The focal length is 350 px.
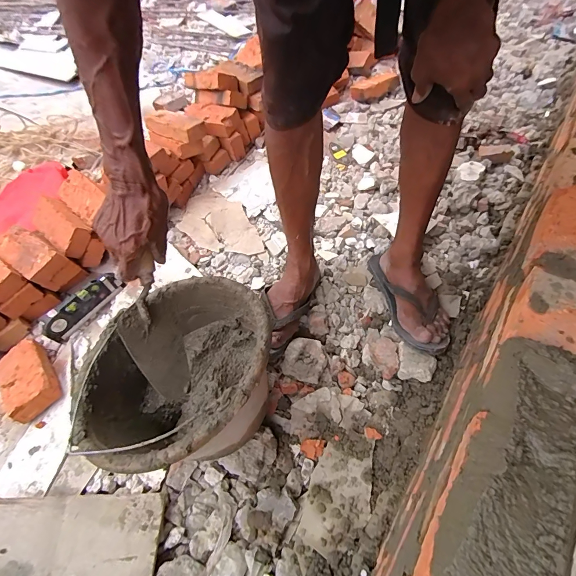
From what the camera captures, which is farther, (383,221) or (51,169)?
(51,169)

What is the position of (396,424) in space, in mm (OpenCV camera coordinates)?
(192, 242, 610)

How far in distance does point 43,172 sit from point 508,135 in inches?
53.77

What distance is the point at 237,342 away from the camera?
59.2cm

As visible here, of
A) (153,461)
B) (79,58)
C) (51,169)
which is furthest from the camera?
(51,169)

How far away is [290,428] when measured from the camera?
2.037ft

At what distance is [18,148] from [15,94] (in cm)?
55.8

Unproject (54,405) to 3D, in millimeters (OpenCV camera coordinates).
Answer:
(-442, 222, 660)

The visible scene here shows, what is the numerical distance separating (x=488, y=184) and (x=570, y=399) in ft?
2.764

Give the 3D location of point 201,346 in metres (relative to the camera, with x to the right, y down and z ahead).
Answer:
(-0.150, 0.102, 0.602)

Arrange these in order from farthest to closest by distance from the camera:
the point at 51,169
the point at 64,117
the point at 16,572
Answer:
the point at 64,117, the point at 51,169, the point at 16,572

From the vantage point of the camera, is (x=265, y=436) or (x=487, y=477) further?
(x=265, y=436)

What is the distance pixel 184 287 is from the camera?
1.868ft

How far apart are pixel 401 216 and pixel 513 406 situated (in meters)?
0.482

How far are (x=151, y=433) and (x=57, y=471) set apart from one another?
183 millimetres

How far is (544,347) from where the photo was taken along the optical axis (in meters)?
0.286

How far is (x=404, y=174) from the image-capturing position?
620 mm

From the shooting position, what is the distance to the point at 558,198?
42.7 centimetres

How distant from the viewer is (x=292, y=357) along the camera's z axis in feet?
2.204

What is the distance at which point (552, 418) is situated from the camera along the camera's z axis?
0.264 metres

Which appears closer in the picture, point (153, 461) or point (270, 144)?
point (153, 461)

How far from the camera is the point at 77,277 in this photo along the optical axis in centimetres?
83.3

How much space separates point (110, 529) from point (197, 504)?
0.131 meters
